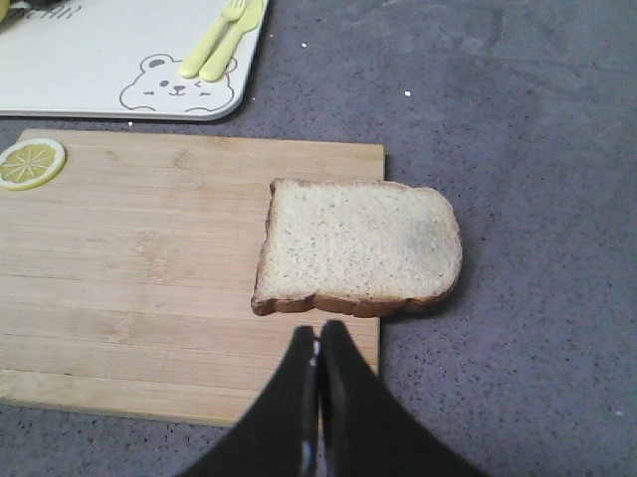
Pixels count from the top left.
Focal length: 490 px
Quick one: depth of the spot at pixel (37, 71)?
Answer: 20.7 inches
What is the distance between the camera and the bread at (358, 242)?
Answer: 13.5 inches
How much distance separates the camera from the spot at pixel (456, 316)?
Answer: 13.4 inches
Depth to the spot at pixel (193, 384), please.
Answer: 12.0 inches
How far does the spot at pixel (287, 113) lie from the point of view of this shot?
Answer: 18.8 inches
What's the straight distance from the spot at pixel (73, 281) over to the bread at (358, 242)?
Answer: 8.1 inches
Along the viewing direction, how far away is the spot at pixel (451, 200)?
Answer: 15.9 inches
